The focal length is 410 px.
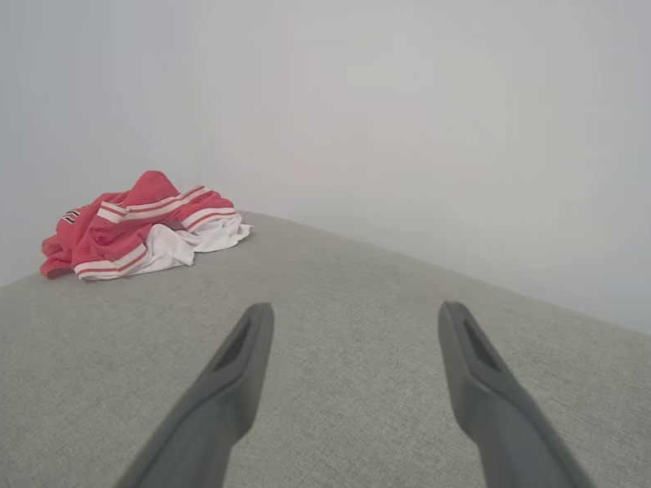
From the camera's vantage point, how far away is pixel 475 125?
1.567ft

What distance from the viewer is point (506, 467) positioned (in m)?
0.06

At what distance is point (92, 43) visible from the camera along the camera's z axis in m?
0.80

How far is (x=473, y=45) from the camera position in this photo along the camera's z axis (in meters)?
0.44

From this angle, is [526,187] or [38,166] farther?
[38,166]

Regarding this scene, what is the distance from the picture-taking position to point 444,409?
0.883ft

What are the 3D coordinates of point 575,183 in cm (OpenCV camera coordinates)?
(27.7, -6.7, 43.3)

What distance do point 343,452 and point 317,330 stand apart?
118mm

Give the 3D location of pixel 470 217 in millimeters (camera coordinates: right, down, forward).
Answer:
(193, -35, 530)

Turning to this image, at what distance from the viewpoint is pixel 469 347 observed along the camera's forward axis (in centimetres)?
8.4

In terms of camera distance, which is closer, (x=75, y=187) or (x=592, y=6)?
(x=592, y=6)

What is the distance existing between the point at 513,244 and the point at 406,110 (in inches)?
8.79

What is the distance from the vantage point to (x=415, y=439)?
9.86 inches

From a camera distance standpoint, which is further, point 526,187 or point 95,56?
point 95,56

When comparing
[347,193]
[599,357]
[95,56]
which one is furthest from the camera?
[95,56]

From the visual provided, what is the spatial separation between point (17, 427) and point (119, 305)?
134 mm

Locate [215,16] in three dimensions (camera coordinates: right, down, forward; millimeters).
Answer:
(-181, -373, 667)

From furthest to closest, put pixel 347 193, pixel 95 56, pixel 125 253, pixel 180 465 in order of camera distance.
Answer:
pixel 95 56 → pixel 347 193 → pixel 125 253 → pixel 180 465

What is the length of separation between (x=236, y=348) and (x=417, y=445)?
0.20m

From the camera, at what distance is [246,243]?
1.702ft

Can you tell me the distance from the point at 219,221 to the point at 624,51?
48.2cm

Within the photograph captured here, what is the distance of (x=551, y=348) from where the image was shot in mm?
322

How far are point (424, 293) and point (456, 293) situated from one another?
32mm
